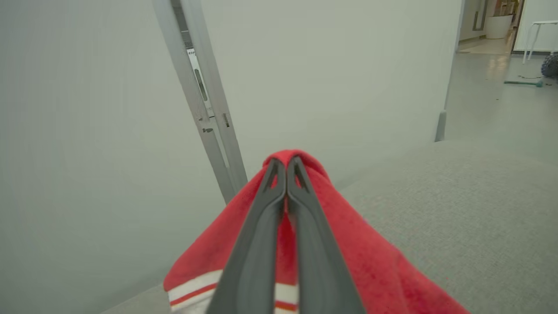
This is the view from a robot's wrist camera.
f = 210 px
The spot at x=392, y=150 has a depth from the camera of 0.881 m.
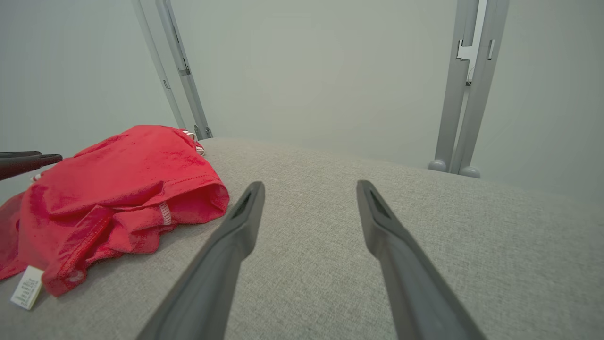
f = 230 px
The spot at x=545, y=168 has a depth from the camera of 0.448 m.
